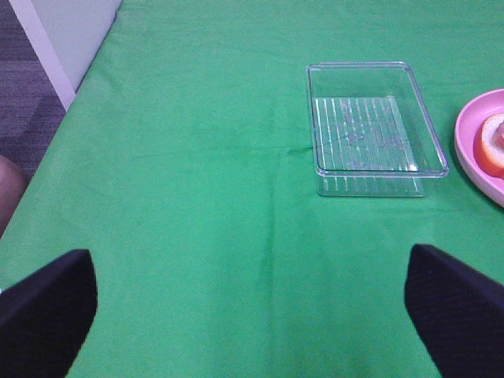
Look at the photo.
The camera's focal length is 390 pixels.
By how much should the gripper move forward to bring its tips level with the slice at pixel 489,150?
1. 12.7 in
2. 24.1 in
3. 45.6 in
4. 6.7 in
1.

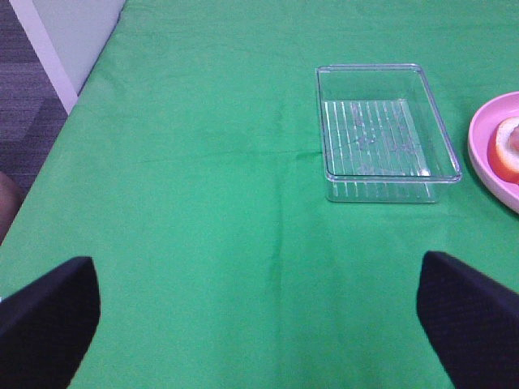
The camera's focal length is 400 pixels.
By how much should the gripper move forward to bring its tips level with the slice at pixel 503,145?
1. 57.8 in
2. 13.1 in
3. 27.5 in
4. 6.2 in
2.

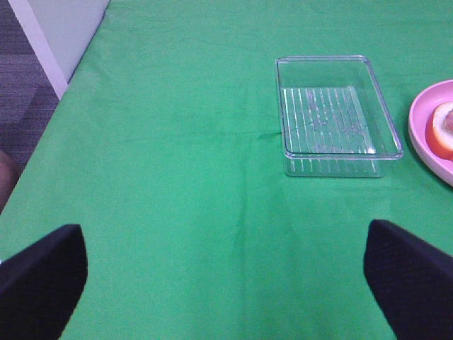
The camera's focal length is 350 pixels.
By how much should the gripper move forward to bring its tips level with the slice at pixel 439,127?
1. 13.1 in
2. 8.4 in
1.

